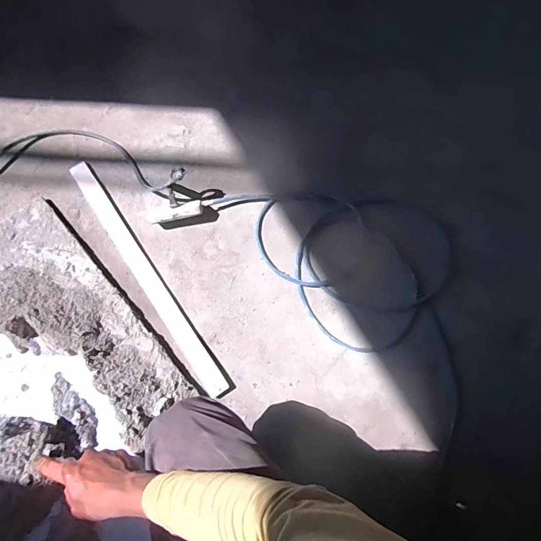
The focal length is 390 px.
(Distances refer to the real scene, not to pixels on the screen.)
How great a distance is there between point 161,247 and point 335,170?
43.0cm

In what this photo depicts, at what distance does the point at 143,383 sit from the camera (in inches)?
27.44

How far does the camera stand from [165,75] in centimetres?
133.2

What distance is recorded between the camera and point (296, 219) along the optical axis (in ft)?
2.732

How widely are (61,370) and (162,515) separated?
40.2cm

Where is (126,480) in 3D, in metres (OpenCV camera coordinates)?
(-0.179, 0.261, 0.466)

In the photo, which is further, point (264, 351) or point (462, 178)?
point (462, 178)

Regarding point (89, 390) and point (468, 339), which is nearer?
point (89, 390)

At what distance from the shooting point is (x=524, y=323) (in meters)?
0.818

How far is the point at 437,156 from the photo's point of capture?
92.2 cm

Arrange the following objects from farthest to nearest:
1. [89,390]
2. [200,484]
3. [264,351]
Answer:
[264,351] → [89,390] → [200,484]

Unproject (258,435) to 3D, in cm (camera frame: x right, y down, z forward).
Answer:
(-2.3, 31.4, 72.8)

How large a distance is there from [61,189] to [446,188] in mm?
854

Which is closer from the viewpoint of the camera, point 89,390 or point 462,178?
point 89,390

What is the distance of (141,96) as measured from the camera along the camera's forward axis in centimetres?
130.7

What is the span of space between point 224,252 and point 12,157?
519 millimetres

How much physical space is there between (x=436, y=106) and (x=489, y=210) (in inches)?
10.56

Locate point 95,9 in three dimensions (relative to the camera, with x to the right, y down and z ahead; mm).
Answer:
(-493, -730, 1138)

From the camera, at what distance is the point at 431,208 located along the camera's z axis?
89.9 cm

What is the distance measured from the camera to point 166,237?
32.34 inches

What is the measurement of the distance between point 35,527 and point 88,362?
279mm

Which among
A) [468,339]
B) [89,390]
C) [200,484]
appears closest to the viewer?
[200,484]

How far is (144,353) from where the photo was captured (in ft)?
2.394
